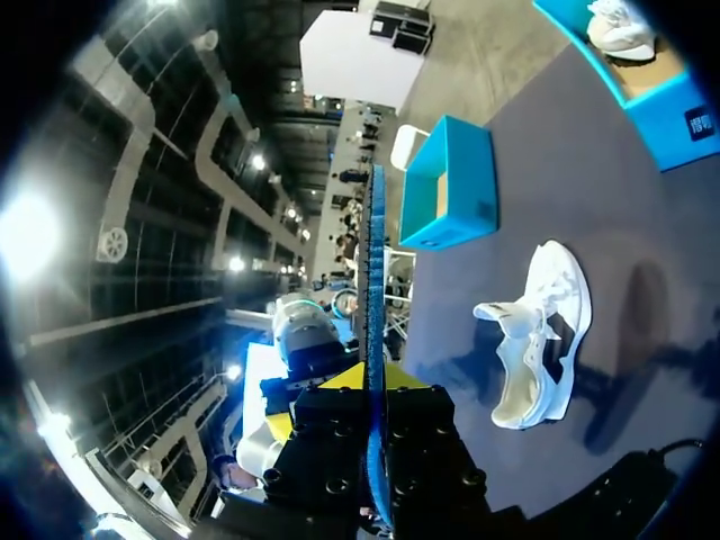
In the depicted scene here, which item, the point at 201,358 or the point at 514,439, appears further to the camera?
the point at 201,358

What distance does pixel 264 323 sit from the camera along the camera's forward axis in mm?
5707

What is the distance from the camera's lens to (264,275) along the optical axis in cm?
660.9

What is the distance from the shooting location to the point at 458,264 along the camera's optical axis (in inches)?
26.66

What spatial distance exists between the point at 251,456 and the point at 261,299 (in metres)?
6.85

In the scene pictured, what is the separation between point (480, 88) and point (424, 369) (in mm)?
2611

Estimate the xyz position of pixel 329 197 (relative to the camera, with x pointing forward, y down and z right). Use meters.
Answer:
(6.661, -2.350, -1.381)

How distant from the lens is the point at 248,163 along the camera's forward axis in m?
5.46

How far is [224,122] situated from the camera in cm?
392.7

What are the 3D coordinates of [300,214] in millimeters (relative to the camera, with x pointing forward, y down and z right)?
(7038, -1968, -2356)

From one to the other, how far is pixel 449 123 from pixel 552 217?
1.165ft

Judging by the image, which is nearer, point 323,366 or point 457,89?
point 323,366

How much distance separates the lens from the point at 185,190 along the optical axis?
3.50m

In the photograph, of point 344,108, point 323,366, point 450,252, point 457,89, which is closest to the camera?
point 323,366

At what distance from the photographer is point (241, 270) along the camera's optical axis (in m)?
6.10

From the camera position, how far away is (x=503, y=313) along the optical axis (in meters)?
0.24

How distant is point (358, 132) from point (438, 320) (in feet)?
23.15
